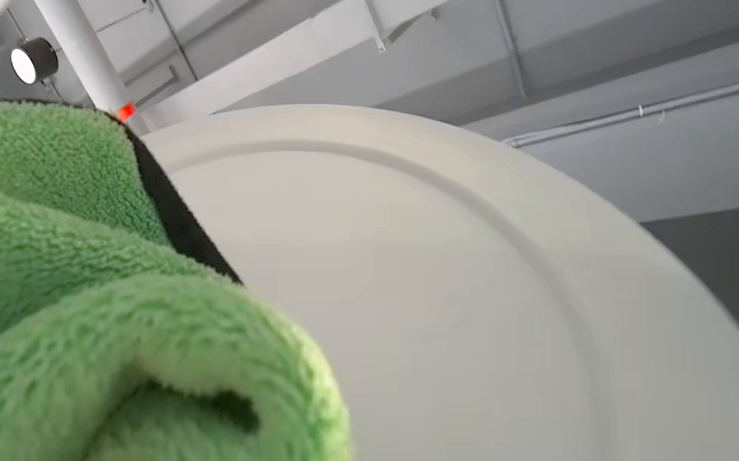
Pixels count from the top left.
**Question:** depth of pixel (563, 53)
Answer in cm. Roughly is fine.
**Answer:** approximately 213 cm

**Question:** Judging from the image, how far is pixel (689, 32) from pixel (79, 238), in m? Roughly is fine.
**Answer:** approximately 2.27 m

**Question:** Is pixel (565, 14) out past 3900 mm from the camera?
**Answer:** no

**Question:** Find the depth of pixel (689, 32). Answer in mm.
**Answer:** approximately 2006 mm

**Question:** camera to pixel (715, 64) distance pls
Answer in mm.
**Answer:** approximately 1750 mm

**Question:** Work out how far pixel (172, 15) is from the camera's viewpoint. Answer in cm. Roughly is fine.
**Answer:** approximately 238 cm

